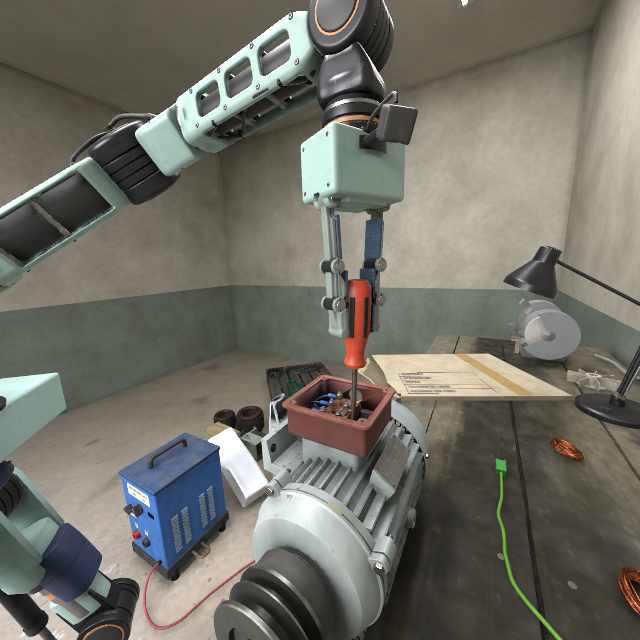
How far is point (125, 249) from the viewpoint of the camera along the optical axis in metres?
2.848

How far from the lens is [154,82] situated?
2.345 metres

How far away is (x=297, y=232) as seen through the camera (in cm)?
337.3

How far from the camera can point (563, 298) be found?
2.113 metres

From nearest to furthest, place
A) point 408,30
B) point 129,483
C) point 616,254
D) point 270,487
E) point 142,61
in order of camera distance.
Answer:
point 270,487 → point 129,483 → point 616,254 → point 408,30 → point 142,61

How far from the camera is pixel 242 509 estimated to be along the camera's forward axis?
1.472 meters

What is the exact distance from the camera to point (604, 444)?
25.80 inches

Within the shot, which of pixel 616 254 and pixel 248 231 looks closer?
pixel 616 254

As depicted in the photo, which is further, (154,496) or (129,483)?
(129,483)

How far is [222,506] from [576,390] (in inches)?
58.74

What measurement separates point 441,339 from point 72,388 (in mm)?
3064

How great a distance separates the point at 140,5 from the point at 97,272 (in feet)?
6.502

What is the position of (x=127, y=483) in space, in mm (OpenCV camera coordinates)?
(-769, 653, 1150)

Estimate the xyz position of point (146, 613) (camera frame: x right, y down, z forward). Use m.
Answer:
(-0.624, 1.055, 1.035)

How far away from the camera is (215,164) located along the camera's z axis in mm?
3689

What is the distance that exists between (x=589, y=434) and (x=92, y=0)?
9.725 feet

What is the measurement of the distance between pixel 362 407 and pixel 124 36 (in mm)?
2776

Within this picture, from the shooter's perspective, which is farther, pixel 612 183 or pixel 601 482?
pixel 612 183

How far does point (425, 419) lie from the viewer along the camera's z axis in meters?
0.781

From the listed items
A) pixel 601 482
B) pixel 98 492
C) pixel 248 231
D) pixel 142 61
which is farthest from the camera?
pixel 248 231

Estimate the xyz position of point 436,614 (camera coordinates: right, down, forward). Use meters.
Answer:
(0.143, 0.362, 0.354)

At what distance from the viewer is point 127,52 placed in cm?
200.8

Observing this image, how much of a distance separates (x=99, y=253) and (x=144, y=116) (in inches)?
114.52
